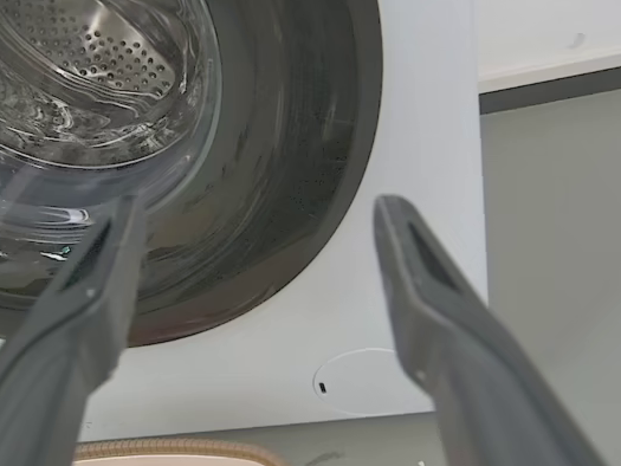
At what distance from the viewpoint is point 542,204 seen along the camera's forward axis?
2.980 feet

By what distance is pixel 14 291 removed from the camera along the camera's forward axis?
1.579 ft

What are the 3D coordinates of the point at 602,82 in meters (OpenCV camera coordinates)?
(0.523, -0.275, 1.099)

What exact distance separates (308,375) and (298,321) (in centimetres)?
8.5

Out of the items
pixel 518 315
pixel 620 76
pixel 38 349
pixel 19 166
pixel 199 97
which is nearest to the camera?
pixel 38 349

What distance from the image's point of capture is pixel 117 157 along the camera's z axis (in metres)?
0.477

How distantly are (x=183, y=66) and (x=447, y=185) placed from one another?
215mm

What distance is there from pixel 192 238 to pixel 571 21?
875mm

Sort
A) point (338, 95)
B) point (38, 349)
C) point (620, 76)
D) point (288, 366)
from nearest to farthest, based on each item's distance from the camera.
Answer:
1. point (38, 349)
2. point (338, 95)
3. point (288, 366)
4. point (620, 76)

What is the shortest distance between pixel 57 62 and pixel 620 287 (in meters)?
0.686

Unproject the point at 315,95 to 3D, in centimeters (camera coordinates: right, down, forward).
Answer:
(0.2, -8.4, 35.3)

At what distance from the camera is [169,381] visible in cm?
62.2

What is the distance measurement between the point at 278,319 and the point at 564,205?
1.773 ft

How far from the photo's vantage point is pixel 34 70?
44.6cm

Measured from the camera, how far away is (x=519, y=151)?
1.017 metres

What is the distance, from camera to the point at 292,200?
40.6 centimetres

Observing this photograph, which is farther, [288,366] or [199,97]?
[288,366]

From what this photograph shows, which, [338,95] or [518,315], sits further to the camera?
[518,315]

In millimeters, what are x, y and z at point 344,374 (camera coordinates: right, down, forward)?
(31, 139, 609)

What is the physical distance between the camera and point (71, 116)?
47.0 centimetres

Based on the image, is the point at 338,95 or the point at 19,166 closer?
the point at 338,95

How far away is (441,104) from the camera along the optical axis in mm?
402

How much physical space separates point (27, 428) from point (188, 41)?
37.1cm
